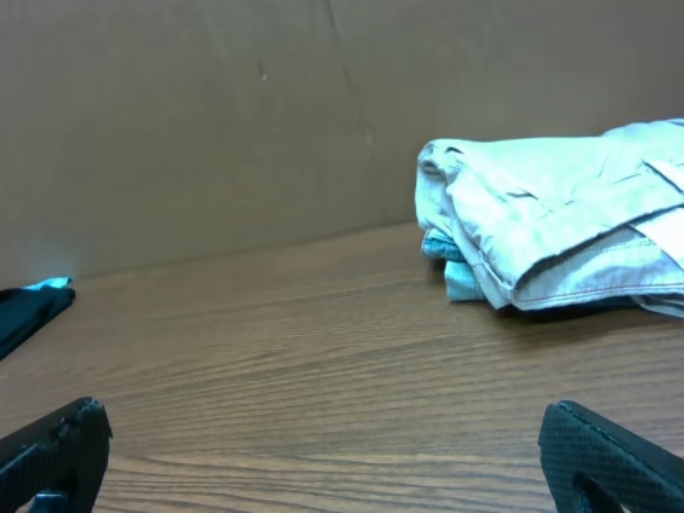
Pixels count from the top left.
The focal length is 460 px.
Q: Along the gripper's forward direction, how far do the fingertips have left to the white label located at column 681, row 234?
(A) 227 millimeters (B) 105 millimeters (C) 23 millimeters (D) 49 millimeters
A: A
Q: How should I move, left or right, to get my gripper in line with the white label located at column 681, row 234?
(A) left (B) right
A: B
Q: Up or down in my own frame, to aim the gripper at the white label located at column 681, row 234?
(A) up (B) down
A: B
